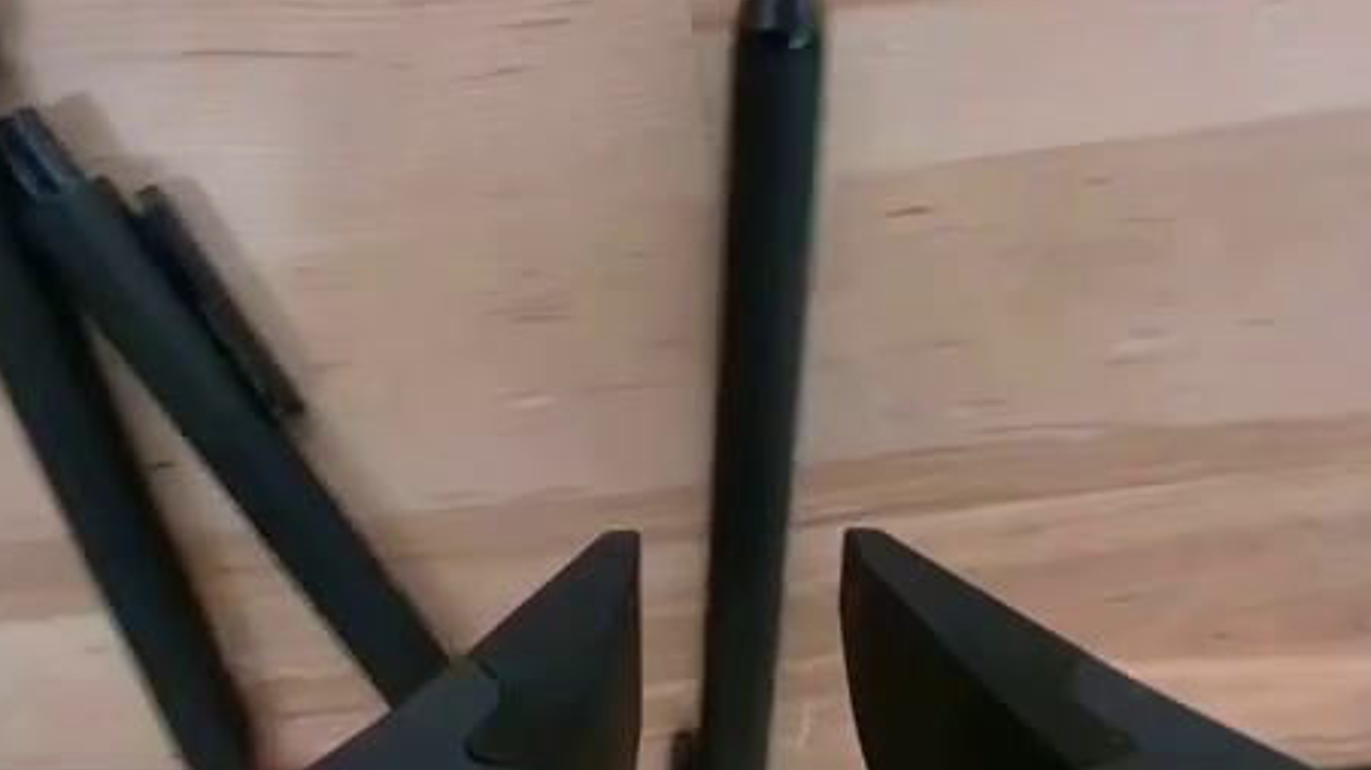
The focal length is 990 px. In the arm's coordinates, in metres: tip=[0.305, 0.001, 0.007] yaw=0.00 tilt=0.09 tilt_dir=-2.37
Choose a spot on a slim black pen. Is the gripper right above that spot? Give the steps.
Slim black pen: at (753, 310)
Where the gripper would land: (753, 506)
Offset right in the picture ~ -0.001 m
Offset up in the picture ~ 0.025 m
Picture right, in the arm's axes = (cos(yaw), sin(yaw)) = (cos(0.00), sin(0.00)) = (1.000, 0.000)
Picture up, in the arm's axes = (-sin(yaw), cos(yaw)) = (0.000, 1.000)
Move = offset right * picture right + offset up * picture up = -0.001 * (1.000, 0.000) + 0.025 * (0.000, 1.000) = (-0.001, 0.025) m
New position = tip + move = (0.305, 0.001) + (-0.001, 0.025) = (0.304, 0.026) m
Distance to move = sqrt((-0.001)**2 + 0.025**2) = 0.025 m
Lined up (within 0.02 m)? 0.025 >= 0.02, so no
